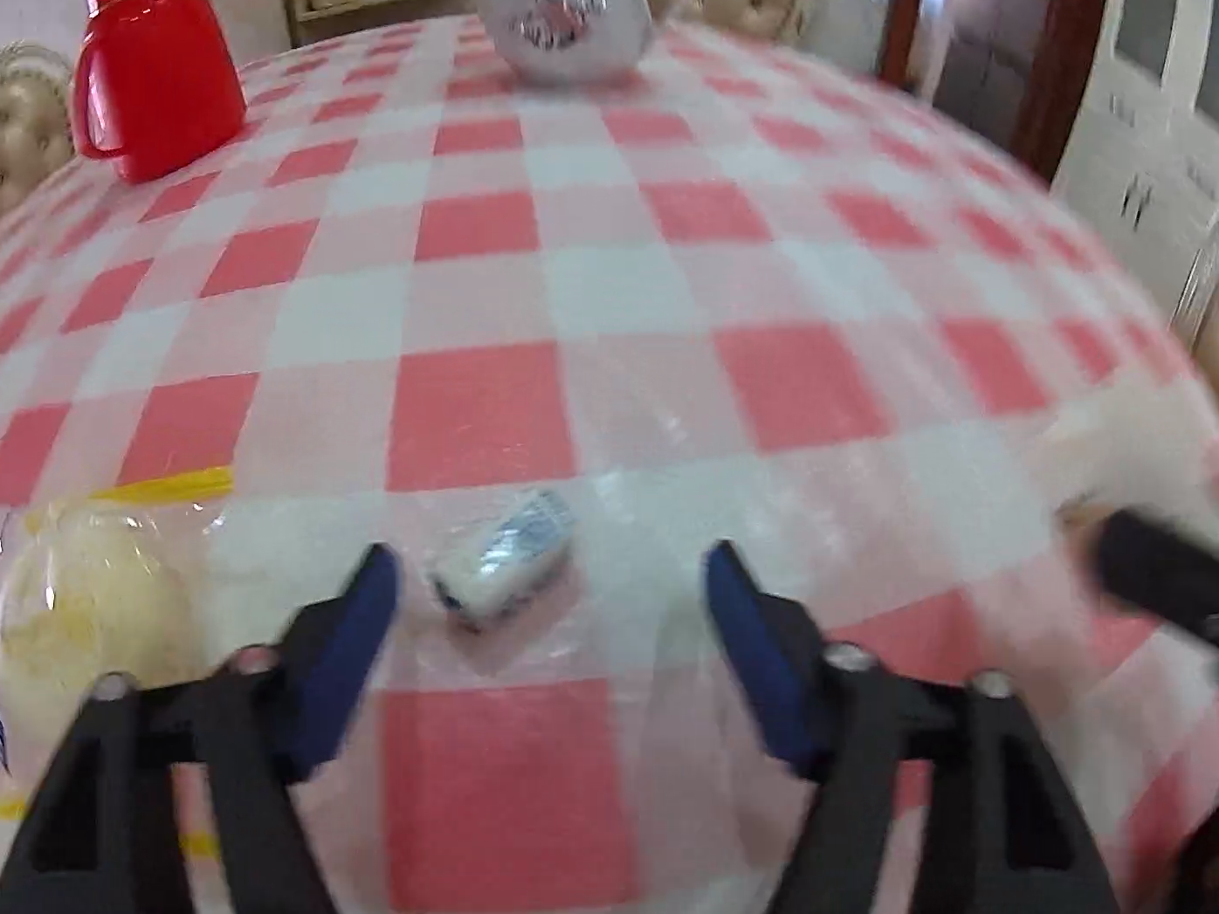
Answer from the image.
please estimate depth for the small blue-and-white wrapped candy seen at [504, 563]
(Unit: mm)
113

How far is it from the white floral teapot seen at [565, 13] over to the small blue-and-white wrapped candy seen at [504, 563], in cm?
37.3

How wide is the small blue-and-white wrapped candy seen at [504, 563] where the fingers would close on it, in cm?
2.0

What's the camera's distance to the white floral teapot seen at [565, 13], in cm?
30.6

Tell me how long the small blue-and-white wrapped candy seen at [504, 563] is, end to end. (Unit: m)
0.036

